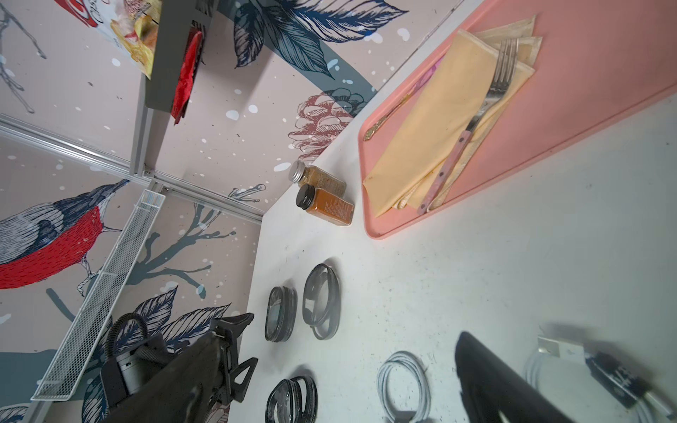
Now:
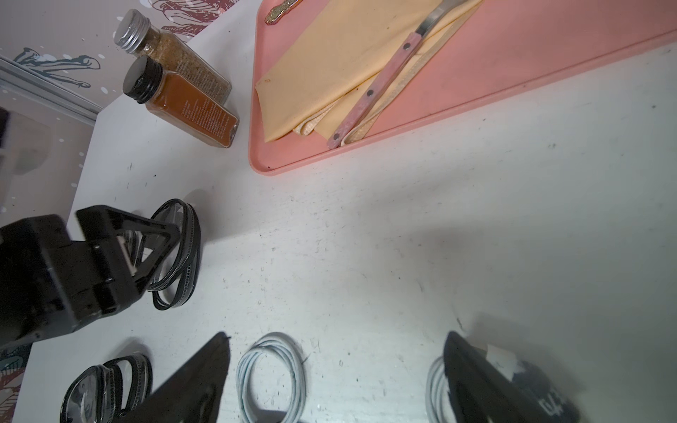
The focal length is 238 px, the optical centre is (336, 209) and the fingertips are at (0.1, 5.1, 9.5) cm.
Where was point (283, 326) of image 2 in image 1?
[405, 346]
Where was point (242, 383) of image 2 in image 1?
[382, 391]
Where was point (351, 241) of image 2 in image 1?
[446, 278]
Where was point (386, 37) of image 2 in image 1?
[447, 135]
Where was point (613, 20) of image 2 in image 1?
[615, 91]
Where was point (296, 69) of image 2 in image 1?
[388, 167]
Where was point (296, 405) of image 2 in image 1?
[423, 404]
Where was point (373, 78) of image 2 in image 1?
[442, 163]
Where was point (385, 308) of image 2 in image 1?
[480, 324]
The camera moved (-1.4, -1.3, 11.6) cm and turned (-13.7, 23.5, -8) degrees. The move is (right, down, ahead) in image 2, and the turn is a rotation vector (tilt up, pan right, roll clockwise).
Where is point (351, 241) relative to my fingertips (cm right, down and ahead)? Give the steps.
Same point in image 1: (446, 278)
Lens distortion: small, but non-square pixels can throw off triangulation
Depth by eye ≈ 20.0 cm
Right of the camera = (x − centre x) × depth / focal length = (351 − 336) × 20.0 / 238 = 1.3 cm
Down from the camera = (y − centre y) × depth / focal length = (241 − 209) × 20.0 / 238 = 2.7 cm
From the fingertips = (right, down, depth) − fingertips = (1.3, 2.7, 20.0) − (0.1, 5.1, 9.5) = (1.2, -2.4, 10.5) cm
Would closing now pinch that exact spot? no
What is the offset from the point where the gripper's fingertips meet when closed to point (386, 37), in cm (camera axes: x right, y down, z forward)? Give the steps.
Same point in image 1: (447, 135)
Lens distortion: small
Without the rotation = (447, 135) rotated by (13.7, -23.5, 8) degrees = (360, 88)
Parallax in y = 88 − 37 = 51 px
Pixels from centre = 88 − 209 = -121 px
Depth = (focal length × move down − pixels from centre × move ahead) / parallax = (238 × (-1.3) − (-121) × 11.6) / 51 = (-309.4 − (-1403.6)) / 51 = 1094.2 / 51 = 21.5 cm
Right of the camera ≈ 4.6 cm
Down from the camera ≈ -14.6 cm
From the fingertips = (right, down, depth) − fingertips = (4.6, -14.6, 21.5) − (0.1, 5.1, 9.5) = (4.5, -19.7, 12.0) cm
Would closing now pinch that exact spot? no
